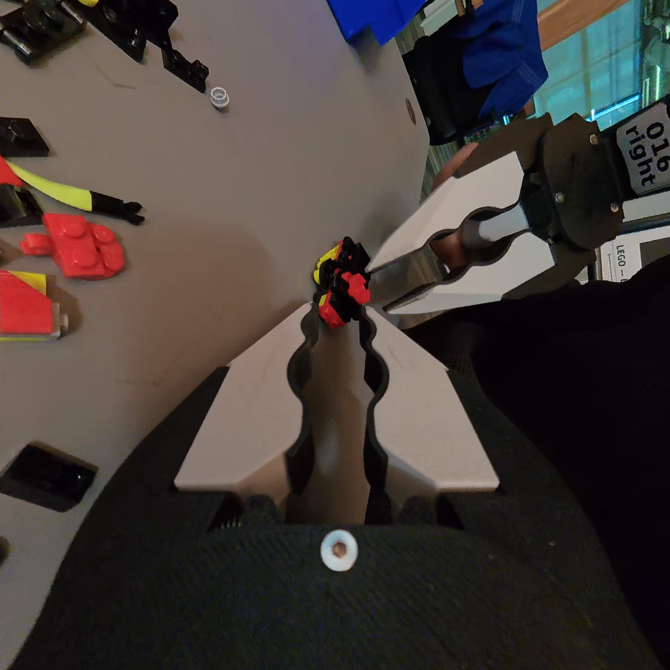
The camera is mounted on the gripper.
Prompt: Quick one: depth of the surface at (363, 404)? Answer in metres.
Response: It's about 0.191 m away.

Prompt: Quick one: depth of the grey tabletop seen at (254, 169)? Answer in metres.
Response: It's about 0.153 m away.

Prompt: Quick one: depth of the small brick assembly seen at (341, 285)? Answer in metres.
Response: It's about 0.159 m away.

